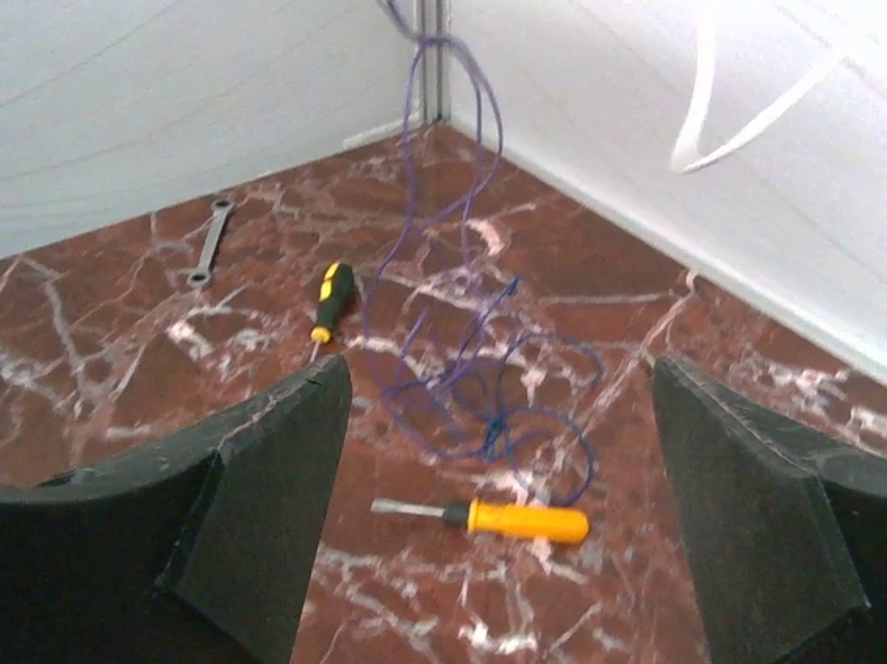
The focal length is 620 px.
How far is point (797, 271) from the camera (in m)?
0.547
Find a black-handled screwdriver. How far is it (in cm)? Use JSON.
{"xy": [338, 280], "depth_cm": 51.8}
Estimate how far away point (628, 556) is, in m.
0.371
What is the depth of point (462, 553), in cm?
36.7
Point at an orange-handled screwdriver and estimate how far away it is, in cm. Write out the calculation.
Location: (529, 522)
Endpoints: (371, 508), (589, 528)
Size in the image = sqrt((589 - 371)**2 + (528 - 508)**2) = 219 px
Real size ~ 13.6 cm
Depth = focal length * real size / size in the image = 620 * 13.6 / 219 = 38.5 cm
